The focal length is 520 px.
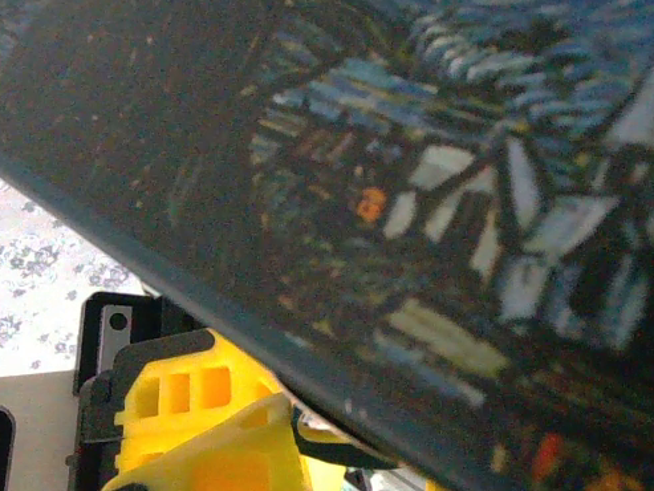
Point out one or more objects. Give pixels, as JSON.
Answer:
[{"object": "painted box lid", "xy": [495, 175]}]

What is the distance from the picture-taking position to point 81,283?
0.63 m

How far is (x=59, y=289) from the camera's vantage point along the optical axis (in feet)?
2.01

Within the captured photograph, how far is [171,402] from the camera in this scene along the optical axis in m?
0.16

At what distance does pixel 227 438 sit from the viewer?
7.8 centimetres

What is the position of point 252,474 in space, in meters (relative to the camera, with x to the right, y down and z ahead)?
(-0.010, 0.032, 0.074)

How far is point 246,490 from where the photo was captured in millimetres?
75

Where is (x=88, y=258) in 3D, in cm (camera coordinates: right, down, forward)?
(-27.9, 1.4, 62.7)

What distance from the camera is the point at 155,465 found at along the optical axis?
72 mm

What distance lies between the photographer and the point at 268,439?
7.7cm

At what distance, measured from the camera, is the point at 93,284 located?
2.087 ft
